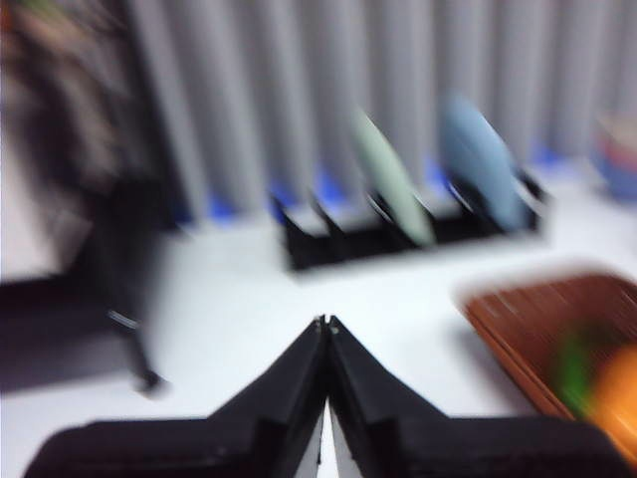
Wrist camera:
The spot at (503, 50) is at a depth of 83 cm.
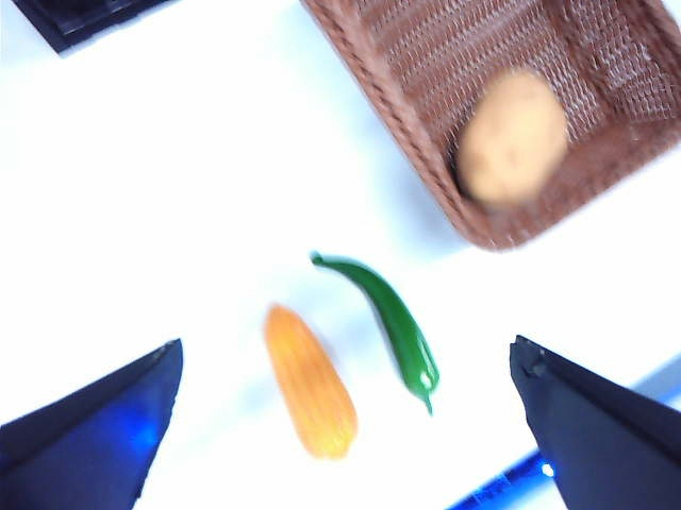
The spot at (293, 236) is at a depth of 45 cm.
